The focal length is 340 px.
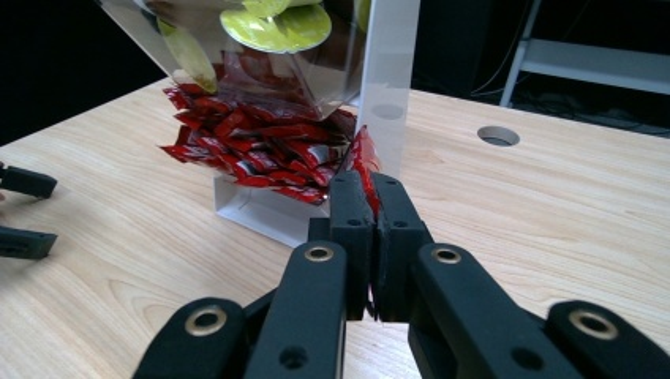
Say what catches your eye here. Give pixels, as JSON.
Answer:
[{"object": "red packet", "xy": [364, 163]}]

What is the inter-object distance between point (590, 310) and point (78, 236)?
14.84 inches

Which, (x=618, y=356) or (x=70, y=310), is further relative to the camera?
(x=70, y=310)

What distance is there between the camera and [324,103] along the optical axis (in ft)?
0.62

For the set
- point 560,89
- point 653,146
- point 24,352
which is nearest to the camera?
point 24,352

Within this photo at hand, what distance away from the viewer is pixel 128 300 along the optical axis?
0.26 meters

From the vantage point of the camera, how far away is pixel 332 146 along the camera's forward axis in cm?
24.5

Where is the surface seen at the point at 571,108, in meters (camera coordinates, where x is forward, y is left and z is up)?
(1.754, -1.226, 0.425)

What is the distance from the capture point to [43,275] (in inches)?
10.94

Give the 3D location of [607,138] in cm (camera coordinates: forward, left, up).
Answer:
(41.4, -33.4, 6.4)

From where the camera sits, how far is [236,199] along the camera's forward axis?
1.113 ft

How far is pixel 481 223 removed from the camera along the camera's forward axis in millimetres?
309

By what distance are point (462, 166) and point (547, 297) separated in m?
0.17

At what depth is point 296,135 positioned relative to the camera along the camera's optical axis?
21.6 cm

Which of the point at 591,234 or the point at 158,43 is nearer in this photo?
the point at 158,43

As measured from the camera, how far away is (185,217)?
327 mm

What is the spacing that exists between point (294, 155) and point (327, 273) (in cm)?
16.7

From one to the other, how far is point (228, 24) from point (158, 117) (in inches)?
15.29
